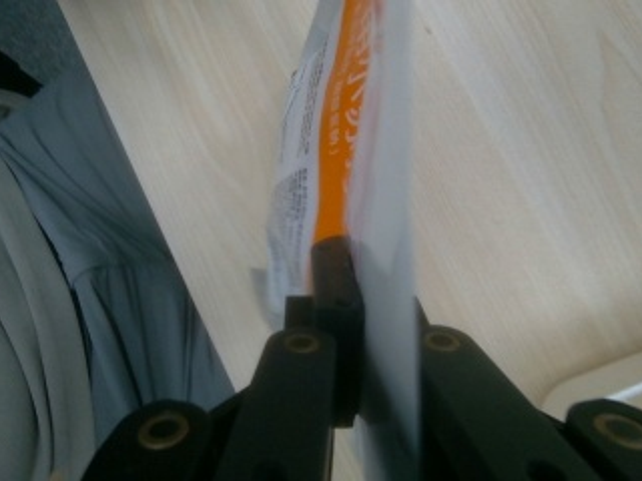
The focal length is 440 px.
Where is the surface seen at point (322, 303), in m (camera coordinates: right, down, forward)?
(0.000, 0.012, 0.082)

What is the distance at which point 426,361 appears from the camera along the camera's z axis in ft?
0.23

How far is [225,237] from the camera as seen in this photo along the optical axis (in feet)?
0.84

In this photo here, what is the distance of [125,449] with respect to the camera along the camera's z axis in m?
0.05

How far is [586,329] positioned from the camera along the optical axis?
0.22m

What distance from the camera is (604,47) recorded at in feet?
0.72

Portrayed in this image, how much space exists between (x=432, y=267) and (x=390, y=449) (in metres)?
0.17

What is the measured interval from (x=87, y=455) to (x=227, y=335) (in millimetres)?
148

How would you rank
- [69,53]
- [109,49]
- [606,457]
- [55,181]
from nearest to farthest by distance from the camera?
[606,457], [109,49], [55,181], [69,53]

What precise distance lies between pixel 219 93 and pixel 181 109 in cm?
2.6

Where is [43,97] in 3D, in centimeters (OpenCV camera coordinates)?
(-24.1, -12.4, 36.7)

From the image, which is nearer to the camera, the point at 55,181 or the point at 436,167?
the point at 436,167

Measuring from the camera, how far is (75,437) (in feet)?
0.95

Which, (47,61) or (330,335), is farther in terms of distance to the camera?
(47,61)

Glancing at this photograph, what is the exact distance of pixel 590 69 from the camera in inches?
8.70

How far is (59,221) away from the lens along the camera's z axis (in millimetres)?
321

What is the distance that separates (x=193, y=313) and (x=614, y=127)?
304 millimetres

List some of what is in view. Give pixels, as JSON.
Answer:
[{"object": "pouch", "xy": [354, 181]}]
